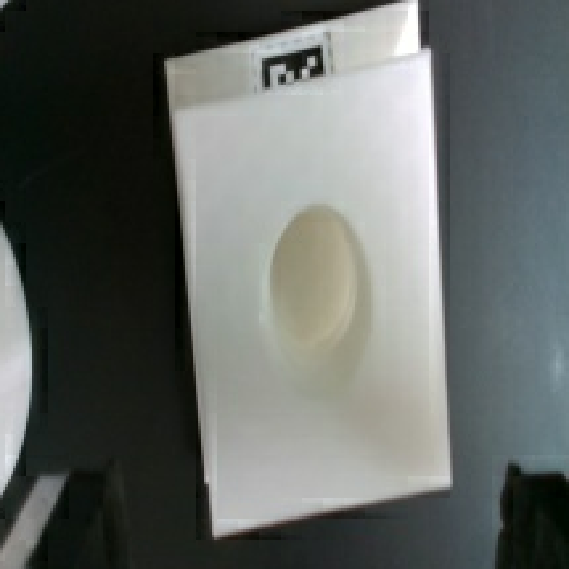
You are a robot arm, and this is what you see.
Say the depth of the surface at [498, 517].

About 0.164 m from the camera.

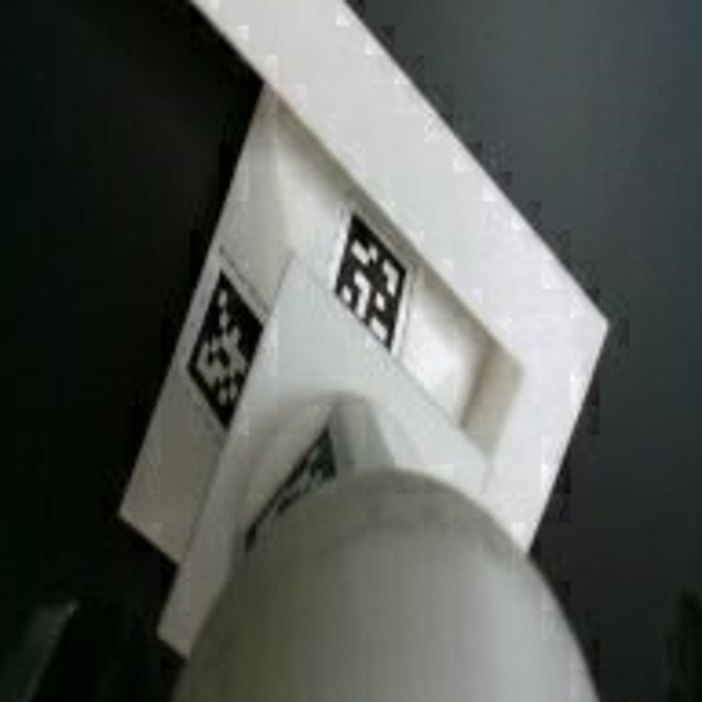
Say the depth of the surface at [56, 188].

About 0.174 m from the camera.

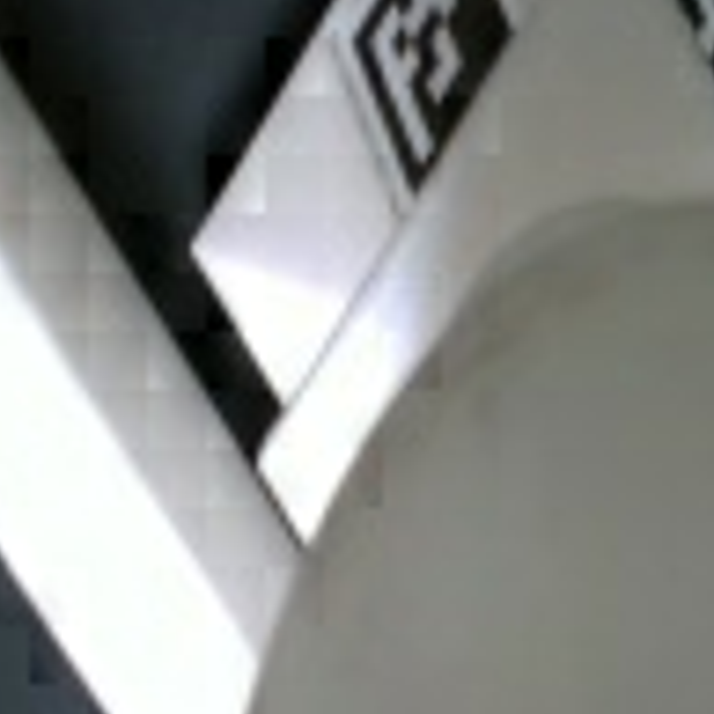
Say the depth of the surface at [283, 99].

About 0.189 m from the camera.

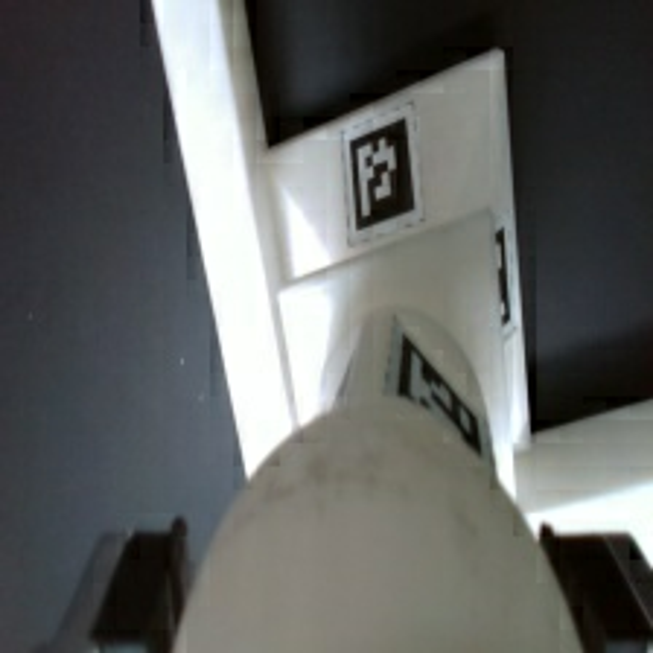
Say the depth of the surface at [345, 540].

About 0.060 m from the camera.

